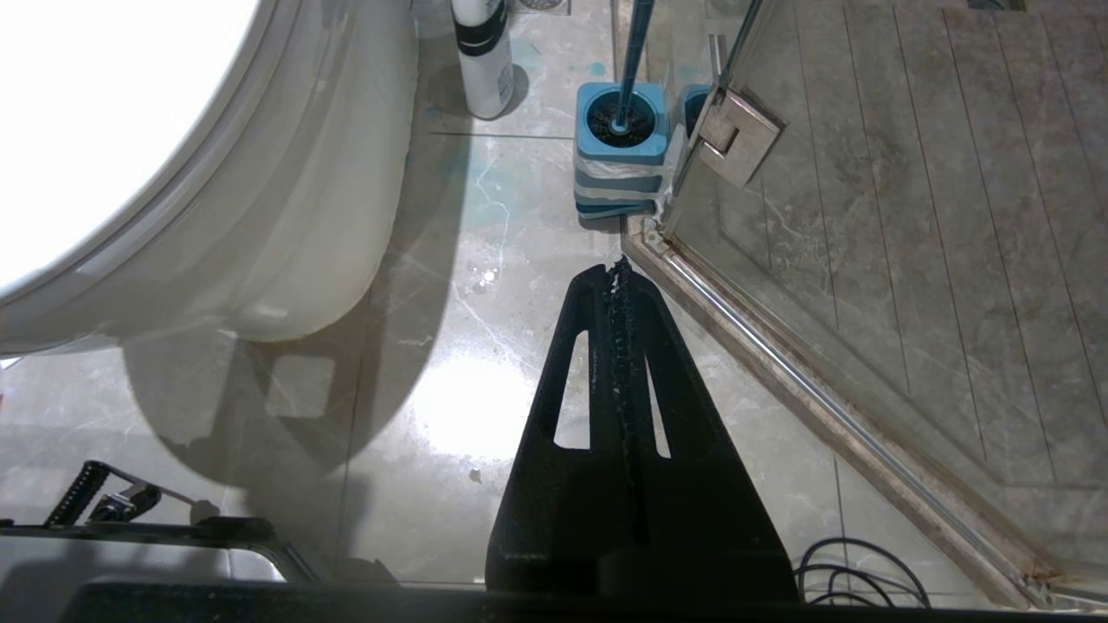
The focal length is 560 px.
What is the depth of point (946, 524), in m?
0.591
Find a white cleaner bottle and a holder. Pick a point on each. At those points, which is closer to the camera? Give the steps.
White cleaner bottle: at (485, 61), depth ≈ 70.8 cm
Holder: at (620, 130), depth ≈ 62.1 cm
Comparison: 62.1 < 70.8
Closer to the camera: holder
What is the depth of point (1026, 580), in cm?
56.4
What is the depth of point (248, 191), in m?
0.344
